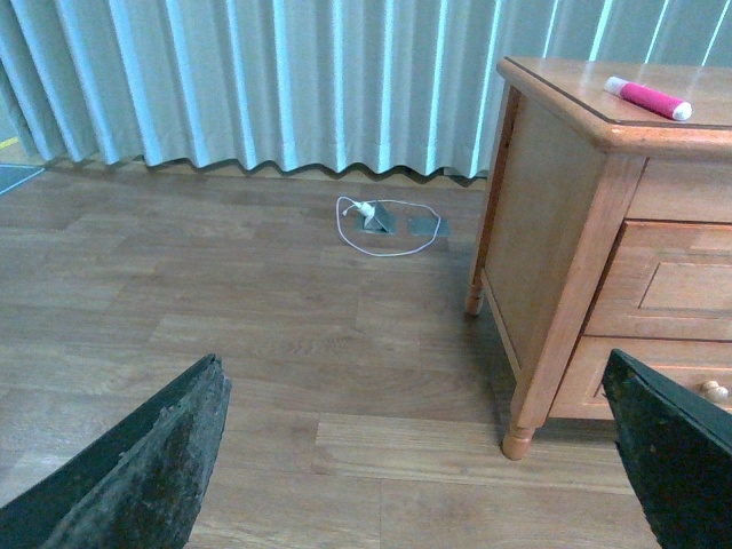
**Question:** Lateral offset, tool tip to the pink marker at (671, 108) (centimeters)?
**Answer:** Right 26.2 centimetres.

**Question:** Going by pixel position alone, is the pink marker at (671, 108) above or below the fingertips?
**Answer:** Above.

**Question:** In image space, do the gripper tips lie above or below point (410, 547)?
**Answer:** Above.

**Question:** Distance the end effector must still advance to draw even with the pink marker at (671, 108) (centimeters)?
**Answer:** 34.4 centimetres.

